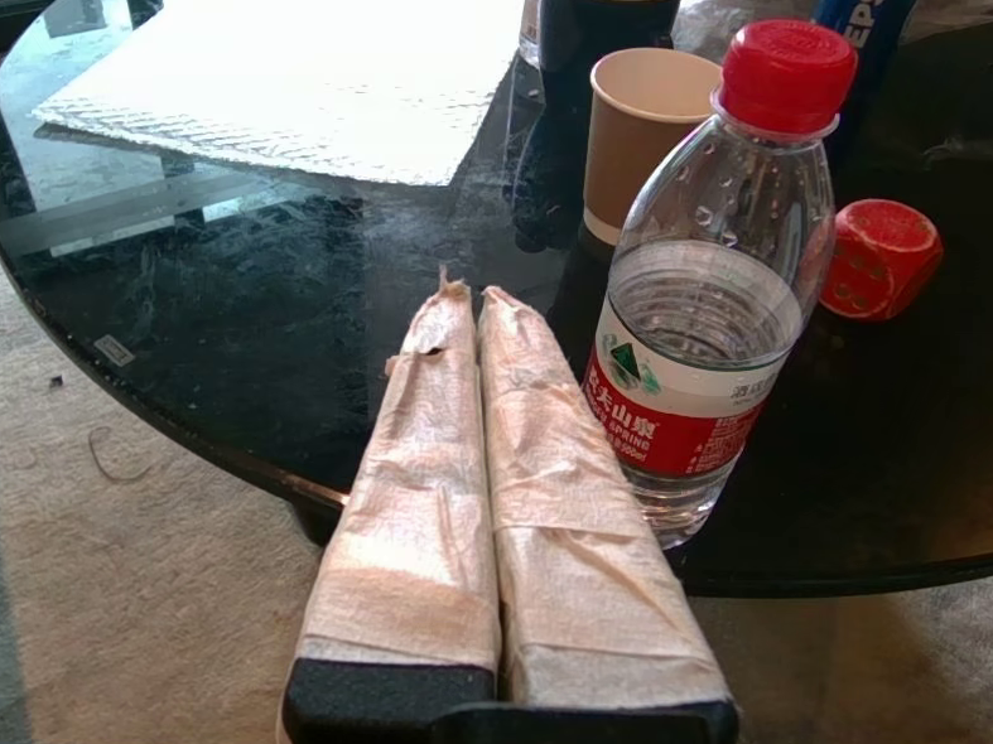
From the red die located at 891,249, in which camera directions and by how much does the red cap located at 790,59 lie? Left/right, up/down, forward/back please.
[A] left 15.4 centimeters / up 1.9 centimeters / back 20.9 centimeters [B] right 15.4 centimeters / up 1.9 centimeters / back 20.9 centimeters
[A]
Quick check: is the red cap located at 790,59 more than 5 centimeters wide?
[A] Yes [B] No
[B]
